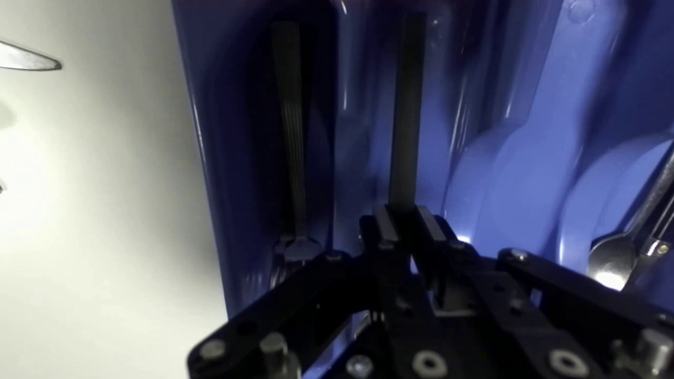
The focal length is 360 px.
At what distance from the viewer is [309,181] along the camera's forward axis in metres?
0.223

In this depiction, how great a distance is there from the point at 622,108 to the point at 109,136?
0.294m

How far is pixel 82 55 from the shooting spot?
7.99 inches

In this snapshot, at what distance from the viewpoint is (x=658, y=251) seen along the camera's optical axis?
0.744 ft

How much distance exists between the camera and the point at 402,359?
0.232 ft

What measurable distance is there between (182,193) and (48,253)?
137 millimetres

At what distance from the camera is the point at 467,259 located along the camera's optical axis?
0.117 metres

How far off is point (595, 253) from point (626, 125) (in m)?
0.088

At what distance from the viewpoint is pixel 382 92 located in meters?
0.189

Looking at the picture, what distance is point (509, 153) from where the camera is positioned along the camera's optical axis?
207 millimetres

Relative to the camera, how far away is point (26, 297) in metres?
0.312

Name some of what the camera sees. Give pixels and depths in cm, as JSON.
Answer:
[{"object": "slim dark-silvery metal spoon", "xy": [409, 113], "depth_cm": 15.3}, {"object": "round-bowled steel spoon", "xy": [614, 255], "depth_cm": 23.0}, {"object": "ribbed silvery fork", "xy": [293, 142], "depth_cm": 20.6}]

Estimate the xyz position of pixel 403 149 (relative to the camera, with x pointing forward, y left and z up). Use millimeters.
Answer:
(157, -31, 17)

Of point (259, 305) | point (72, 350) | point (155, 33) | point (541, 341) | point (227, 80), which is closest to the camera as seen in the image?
point (541, 341)

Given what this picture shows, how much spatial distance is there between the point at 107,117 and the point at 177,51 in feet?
0.217

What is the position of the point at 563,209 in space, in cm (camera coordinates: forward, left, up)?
(22.2, -14.3, -1.3)

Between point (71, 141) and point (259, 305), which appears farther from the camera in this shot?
point (71, 141)

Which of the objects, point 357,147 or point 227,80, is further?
point 357,147
